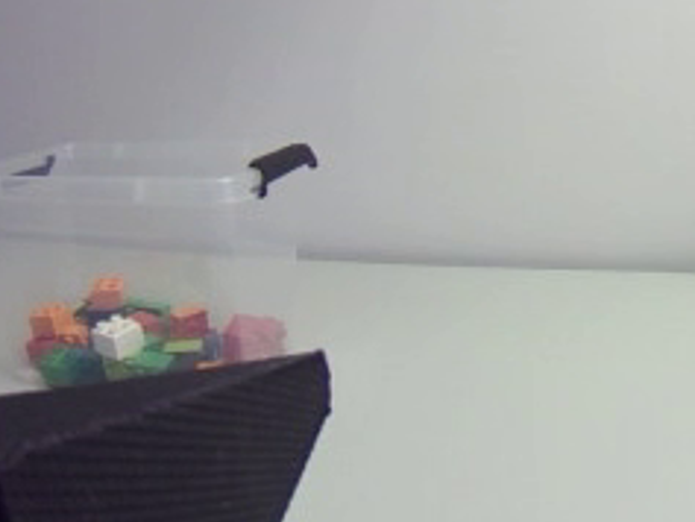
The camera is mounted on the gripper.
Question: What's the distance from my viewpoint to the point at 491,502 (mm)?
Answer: Roughly 370mm from the viewpoint.

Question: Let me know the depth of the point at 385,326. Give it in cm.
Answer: About 64.0cm from the camera.

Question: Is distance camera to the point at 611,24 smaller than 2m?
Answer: yes

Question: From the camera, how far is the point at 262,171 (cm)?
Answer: That's 44.3cm.

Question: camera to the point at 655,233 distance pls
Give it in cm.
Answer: Maybe 74.5cm.

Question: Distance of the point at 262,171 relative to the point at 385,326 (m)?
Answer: My estimate is 0.249m.

